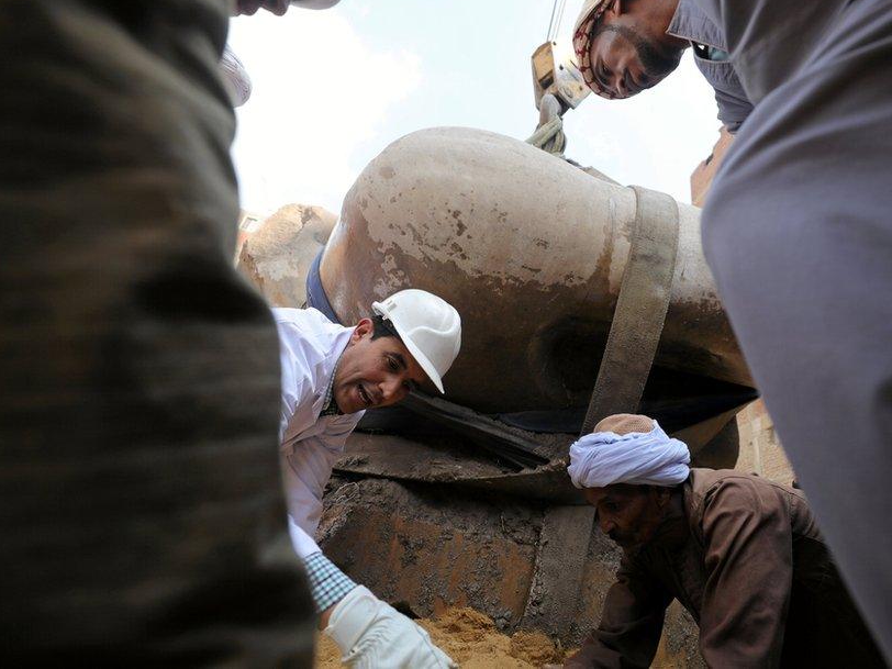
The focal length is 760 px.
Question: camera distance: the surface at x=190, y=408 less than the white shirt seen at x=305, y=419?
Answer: Yes

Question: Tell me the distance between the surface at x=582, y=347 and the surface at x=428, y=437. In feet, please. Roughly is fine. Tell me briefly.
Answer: Estimated: 2 feet.

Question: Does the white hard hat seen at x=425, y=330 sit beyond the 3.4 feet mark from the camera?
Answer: Yes

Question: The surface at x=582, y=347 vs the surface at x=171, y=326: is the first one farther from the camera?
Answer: Yes

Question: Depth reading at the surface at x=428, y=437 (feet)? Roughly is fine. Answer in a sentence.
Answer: I'd say 8 feet.

